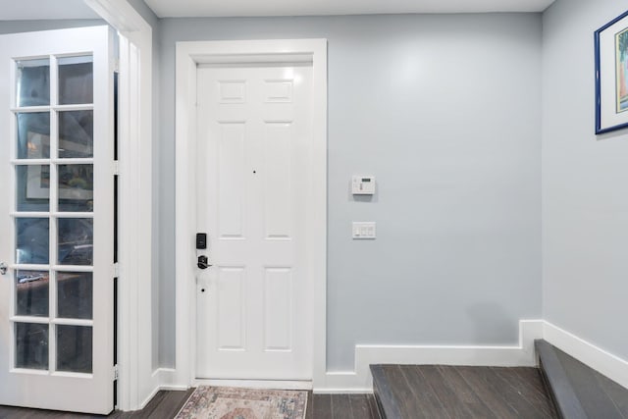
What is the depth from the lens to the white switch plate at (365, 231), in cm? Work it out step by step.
Opposite edges: (351, 230), (376, 230)
True size across the view: about 16.8 cm
Size in pixels = 376 - 351 = 25 px
Focal length: about 290 px
Distance from the camera = focal length * true size / size in pixels = 290 * 16.8 / 25 = 194.9 cm
